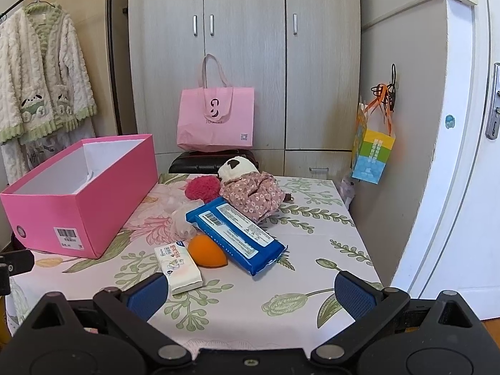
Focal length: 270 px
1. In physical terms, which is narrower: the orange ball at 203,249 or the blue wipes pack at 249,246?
the orange ball
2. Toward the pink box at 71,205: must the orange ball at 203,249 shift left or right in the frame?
left
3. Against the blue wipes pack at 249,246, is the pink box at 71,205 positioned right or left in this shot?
left
